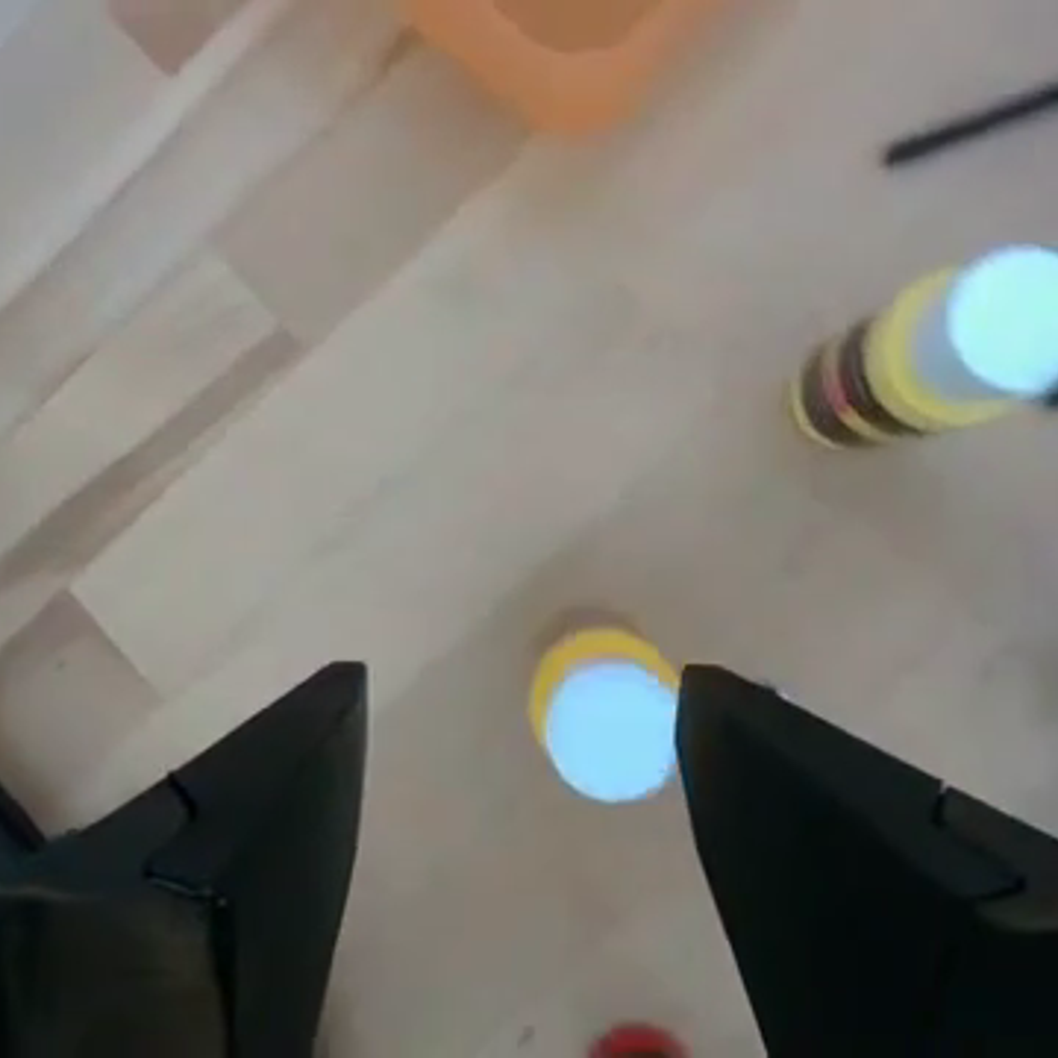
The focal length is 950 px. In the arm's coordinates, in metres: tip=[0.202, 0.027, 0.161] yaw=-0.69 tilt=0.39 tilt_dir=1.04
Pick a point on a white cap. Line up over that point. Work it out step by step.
White cap: at (615, 703)
Spot straight below the gripper: (507, 625)
Offset right in the picture ≈ 0.020 m
Offset up in the picture ≈ -0.010 m
Picture right, in the arm's axes = (cos(yaw), sin(yaw)) = (cos(-0.69), sin(-0.69)) = (0.771, -0.637)
Picture up, in the arm's axes = (-sin(yaw), cos(yaw)) = (0.637, 0.771)
Move = offset right · picture right + offset up · picture up = 0.020 · (0.771, -0.637) + (-0.010) · (0.637, 0.771) = (0.009, -0.020) m
Goal = tip + move = (0.202, 0.027) + (0.009, -0.020) = (0.211, 0.007) m
Length of the move = √(0.009² + (-0.020)²) = 0.022 m
Already lined up (within 0.02 m)? 0.022 ≥ 0.02, so no
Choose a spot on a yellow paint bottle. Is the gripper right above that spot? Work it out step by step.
Yellow paint bottle: at (988, 333)
Spot straight below the gripper: (507, 625)
Offset right in the picture ≈ 0.089 m
Offset up in the picture ≈ 0.059 m
Picture right, in the arm's axes = (cos(yaw), sin(yaw)) = (cos(-0.69), sin(-0.69)) = (0.771, -0.637)
Picture up, in the arm's axes = (-sin(yaw), cos(yaw)) = (0.637, 0.771)
Move = offset right · picture right + offset up · picture up = 0.089 · (0.771, -0.637) + 0.059 · (0.637, 0.771) = (0.106, -0.011) m
Goal = tip + move = (0.202, 0.027) + (0.106, -0.011) = (0.308, 0.016) m
Length of the move = √(0.106² + (-0.011)²) = 0.107 m
Lined up (within 0.02 m)? 0.107 ≥ 0.02, so no
